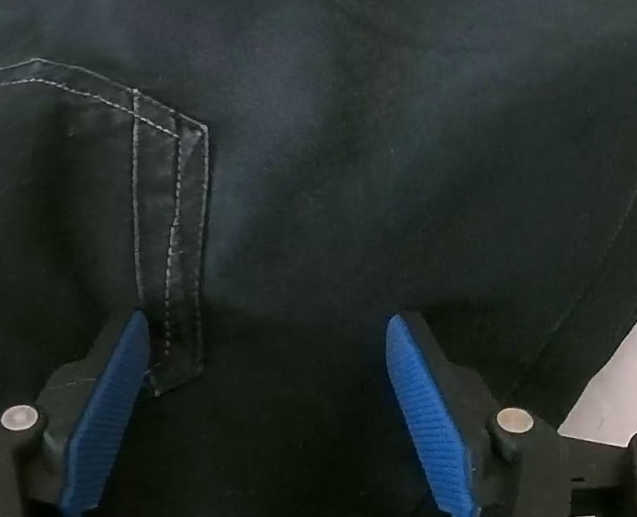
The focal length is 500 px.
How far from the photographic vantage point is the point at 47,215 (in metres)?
0.121

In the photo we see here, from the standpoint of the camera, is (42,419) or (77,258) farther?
(77,258)

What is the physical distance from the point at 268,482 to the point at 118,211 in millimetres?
80

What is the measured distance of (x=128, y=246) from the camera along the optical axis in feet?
0.410

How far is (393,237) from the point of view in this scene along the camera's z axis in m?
0.134

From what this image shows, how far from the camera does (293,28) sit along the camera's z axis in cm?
14.3

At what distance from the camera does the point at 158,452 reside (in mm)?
113

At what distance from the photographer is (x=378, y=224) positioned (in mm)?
133

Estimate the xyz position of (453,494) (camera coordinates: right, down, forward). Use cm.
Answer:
(2.3, 3.9, 7.5)

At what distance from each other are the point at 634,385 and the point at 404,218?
110 mm

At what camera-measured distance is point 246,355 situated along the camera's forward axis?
0.125 metres

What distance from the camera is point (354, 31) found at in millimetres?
147

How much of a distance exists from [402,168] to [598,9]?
121mm

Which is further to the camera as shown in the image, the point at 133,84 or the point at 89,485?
the point at 133,84

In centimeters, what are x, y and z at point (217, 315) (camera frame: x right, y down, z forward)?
(-2.5, 1.5, 12.6)

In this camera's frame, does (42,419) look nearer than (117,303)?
Yes

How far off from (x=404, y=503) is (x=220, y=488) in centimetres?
4.6

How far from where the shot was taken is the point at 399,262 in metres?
0.133

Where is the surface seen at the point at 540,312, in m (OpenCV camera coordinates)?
(0.064, 0.017, 0.137)

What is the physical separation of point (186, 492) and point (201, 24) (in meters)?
0.132
